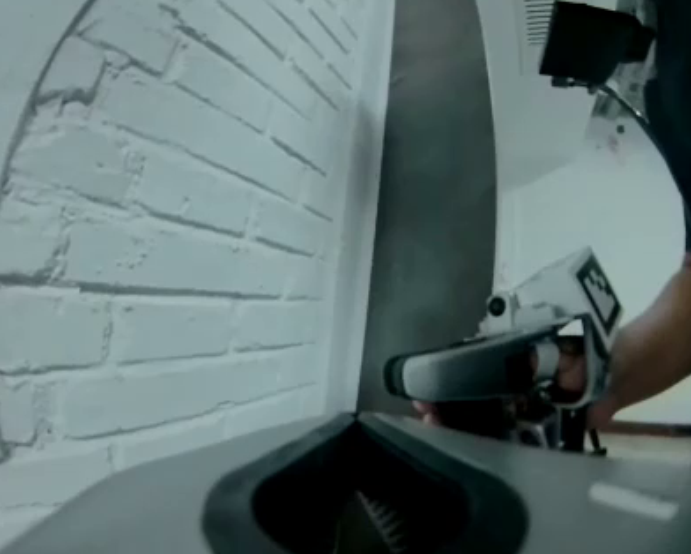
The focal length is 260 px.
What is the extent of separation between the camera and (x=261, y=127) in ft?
0.941

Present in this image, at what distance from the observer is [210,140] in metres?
0.234

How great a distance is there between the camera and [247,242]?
283 mm

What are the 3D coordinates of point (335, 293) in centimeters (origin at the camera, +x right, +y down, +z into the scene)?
(-1.5, 2.7, 42.3)

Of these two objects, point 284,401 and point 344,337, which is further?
point 344,337

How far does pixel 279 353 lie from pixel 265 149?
25.5cm

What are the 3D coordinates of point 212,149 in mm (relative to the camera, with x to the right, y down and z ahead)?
(-133, -130, 238)

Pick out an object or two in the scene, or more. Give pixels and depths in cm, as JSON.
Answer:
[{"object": "wall", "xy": [159, 189], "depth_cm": 19.7}, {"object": "plain grey panel", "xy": [439, 154], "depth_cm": 43.4}]

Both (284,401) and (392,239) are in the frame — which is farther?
(392,239)

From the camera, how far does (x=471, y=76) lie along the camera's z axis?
415mm

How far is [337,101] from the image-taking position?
40.5 cm

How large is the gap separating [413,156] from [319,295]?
30.4 centimetres

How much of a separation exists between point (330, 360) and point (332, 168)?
30.8 cm

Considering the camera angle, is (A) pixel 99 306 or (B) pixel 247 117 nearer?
(A) pixel 99 306

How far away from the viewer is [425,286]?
0.421 meters

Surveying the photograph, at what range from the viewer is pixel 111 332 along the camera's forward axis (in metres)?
0.166

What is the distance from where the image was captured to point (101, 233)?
159mm

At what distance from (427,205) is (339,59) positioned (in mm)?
309
